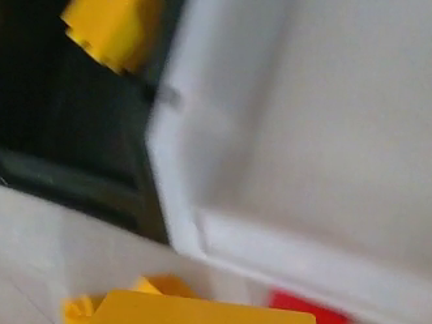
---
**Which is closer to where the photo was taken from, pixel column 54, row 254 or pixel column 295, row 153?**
pixel column 295, row 153

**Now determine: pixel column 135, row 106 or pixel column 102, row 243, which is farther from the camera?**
pixel column 102, row 243

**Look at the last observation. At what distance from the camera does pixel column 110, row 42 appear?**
9.9 inches

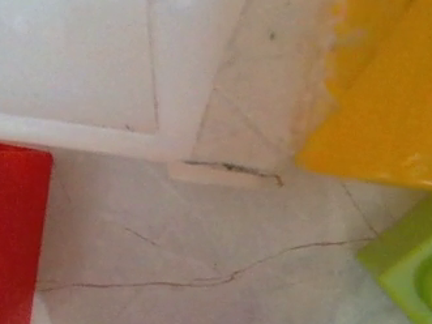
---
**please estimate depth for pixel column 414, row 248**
2.9 inches

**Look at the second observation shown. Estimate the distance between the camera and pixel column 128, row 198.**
3.8 inches

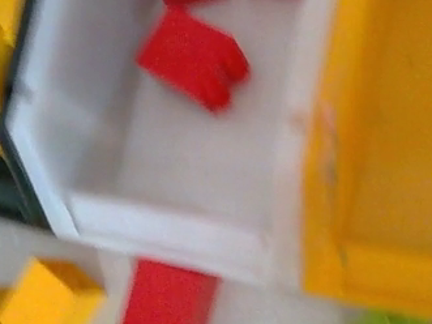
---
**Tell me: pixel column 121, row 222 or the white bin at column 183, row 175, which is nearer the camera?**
pixel column 121, row 222

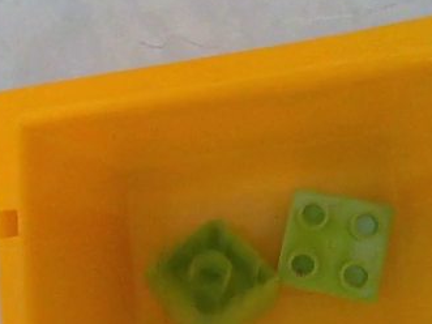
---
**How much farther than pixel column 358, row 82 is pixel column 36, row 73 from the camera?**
3.7 inches

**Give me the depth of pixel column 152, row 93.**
4.9 inches

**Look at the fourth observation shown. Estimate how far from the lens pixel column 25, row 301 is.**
4.8 inches

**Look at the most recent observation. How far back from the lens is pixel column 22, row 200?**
4.9 inches

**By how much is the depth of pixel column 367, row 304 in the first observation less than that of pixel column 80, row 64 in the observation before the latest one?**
1.7 inches

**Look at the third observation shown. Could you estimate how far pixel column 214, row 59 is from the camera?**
9.3 inches

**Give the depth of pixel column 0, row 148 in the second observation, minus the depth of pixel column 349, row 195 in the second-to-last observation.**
-5.0 inches

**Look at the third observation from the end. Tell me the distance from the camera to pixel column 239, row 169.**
2.5 inches

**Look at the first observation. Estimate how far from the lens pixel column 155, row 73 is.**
7.2 inches

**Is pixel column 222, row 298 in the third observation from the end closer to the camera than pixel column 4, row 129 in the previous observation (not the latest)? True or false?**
true

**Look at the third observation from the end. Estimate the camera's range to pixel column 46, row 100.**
2.4 inches

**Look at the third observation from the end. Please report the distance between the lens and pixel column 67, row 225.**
3.8 inches

